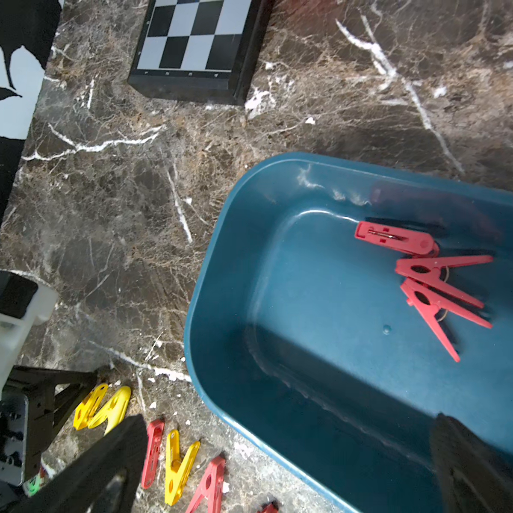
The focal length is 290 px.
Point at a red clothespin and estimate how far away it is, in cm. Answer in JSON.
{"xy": [155, 426], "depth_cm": 27.2}
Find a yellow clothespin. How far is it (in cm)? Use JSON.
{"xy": [87, 407], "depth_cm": 30.3}
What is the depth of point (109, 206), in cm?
34.7
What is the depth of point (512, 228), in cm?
15.1
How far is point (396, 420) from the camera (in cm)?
19.9
